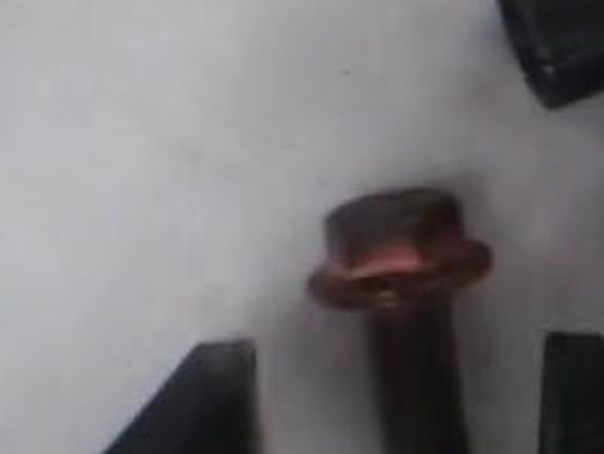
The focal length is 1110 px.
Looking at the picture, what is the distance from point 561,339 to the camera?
11.2 centimetres

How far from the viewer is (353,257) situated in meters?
0.122

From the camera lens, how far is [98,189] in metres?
0.131

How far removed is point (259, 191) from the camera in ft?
0.427

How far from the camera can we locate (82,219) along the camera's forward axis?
0.430 feet

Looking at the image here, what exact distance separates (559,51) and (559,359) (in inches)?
1.27

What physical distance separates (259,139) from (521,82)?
0.103 feet

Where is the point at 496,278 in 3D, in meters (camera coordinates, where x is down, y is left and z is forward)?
(0.006, -0.023, 0.131)

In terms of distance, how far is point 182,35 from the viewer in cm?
12.8

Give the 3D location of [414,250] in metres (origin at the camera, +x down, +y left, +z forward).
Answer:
(0.003, -0.012, 0.120)

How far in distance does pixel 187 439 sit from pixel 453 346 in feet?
0.138

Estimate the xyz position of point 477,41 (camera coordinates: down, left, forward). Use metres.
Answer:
(-0.022, -0.021, 0.127)

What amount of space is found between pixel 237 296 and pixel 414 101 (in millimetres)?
31

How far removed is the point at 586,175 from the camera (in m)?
0.129

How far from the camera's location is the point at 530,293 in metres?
0.131

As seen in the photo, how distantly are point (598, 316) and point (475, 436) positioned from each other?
0.066 ft

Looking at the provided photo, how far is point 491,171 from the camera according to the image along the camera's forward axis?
5.09 inches
